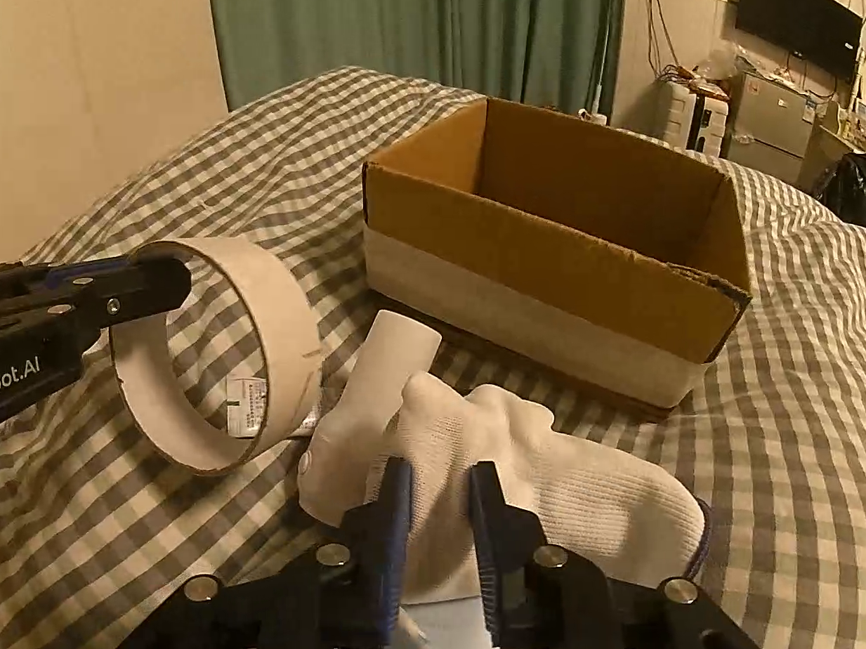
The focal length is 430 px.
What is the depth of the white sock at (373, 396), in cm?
19.3
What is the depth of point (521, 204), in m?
0.382
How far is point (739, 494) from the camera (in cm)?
14.0
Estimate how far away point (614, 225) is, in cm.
35.1
